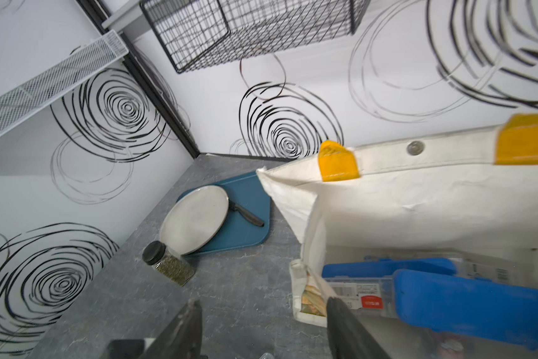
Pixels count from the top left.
(1) Is the canvas bag at column 479, row 196 to the left of the tool center point of the end effector? Answer in JSON.
Solution: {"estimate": false}
(2) Vertically in the image, from the canvas bag at column 479, row 196 to the blue case at column 441, row 265: up or down? Answer in JSON.
Solution: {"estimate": "down"}
(3) Would going 50 millimetres forward leave the gripper's fingertips short of the blue case at column 441, row 265? Answer in JSON.
Solution: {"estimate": true}
(4) So in this frame, is the gripper off to the right or the left of the blue case at column 441, row 265? Answer in JSON.
Solution: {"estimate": "left"}
